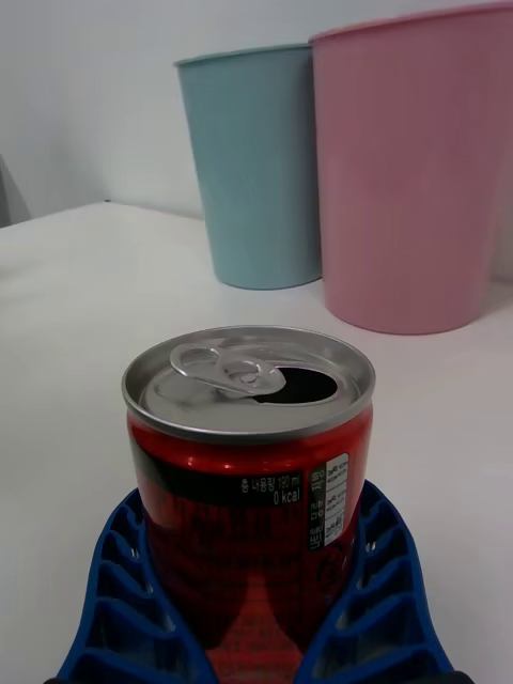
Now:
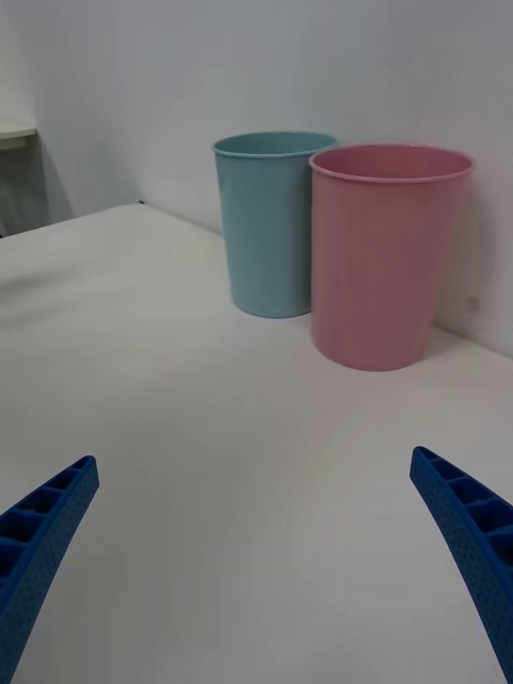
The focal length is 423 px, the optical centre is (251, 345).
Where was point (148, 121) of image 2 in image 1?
[106, 103]
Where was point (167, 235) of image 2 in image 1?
[136, 226]
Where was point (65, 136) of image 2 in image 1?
[23, 147]
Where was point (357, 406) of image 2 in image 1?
[412, 380]
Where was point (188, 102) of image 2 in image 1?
[149, 65]
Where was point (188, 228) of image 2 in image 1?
[161, 217]
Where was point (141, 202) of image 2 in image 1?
[106, 201]
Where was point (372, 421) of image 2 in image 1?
[440, 397]
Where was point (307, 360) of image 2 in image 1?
[326, 331]
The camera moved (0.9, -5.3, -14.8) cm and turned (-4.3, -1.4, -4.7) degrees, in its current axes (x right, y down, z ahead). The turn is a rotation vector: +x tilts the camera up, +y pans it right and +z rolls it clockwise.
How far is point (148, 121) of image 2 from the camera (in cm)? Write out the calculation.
Match in image 1: (106, 103)
Lens distortion: small
Without the rotation = (106, 103) rotated by (4.3, 1.4, 4.7) degrees = (133, 50)
Parallax in y = 50 - 121 = -71 px
Pixels from centre = 50 - 345 = -295 px
Depth = (focal length · move down - pixels from centre · move ahead) / parallax = (423 · (-5.3) - (-295) · (-14.8)) / (-71) = (-2241.9 - 4366) / (-71) = -6607.9 / (-71) = 93.1 cm
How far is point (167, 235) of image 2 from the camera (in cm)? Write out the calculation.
Match in image 1: (136, 226)
Lens distortion: small
Without the rotation = (136, 226) rotated by (4.3, 1.4, 4.7) degrees = (156, 183)
Parallax in y = 183 - 235 = -52 px
Pixels from centre = 183 - 345 = -162 px
Depth = (focal length · move down - pixels from centre · move ahead) / parallax = (423 · (-5.3) - (-162) · (-14.8)) / (-52) = (-2241.9 - 2397.6) / (-52) = -4639.5 / (-52) = 89.2 cm
